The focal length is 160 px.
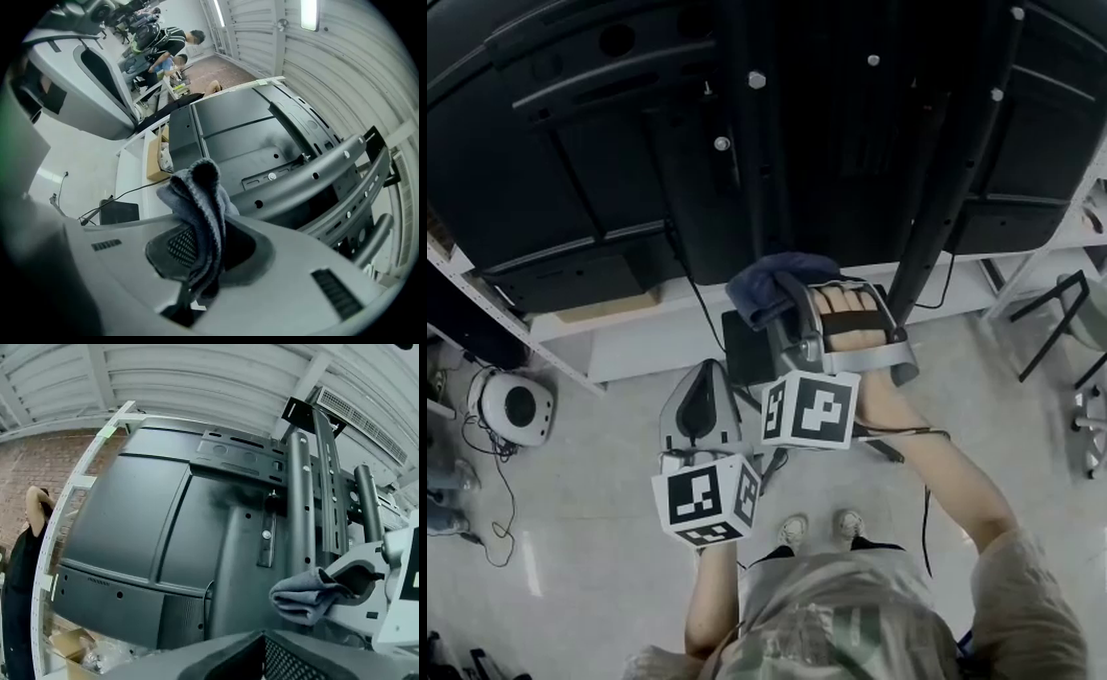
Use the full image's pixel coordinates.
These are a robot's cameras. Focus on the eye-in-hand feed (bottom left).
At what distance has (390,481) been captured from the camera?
44.94 inches

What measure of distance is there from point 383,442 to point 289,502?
1.80 meters

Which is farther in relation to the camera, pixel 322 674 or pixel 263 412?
pixel 263 412

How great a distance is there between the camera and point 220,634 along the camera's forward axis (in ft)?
0.72

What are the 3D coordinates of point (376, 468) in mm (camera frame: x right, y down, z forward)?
(1741, -631, 1146)

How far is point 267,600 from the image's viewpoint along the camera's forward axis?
24.1cm

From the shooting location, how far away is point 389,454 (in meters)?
0.97

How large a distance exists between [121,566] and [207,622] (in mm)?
212

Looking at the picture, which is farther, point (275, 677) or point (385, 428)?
point (385, 428)

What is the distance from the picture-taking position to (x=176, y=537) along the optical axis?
13.66 inches

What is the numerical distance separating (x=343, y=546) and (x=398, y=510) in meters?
0.38

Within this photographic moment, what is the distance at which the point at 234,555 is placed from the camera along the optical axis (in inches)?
11.52

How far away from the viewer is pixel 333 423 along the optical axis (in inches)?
19.86

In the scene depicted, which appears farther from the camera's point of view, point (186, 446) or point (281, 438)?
point (281, 438)

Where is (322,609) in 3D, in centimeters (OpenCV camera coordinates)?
(10.3, 9.0, 10.3)

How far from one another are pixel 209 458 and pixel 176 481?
0.12 meters

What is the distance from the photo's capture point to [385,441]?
3.102ft

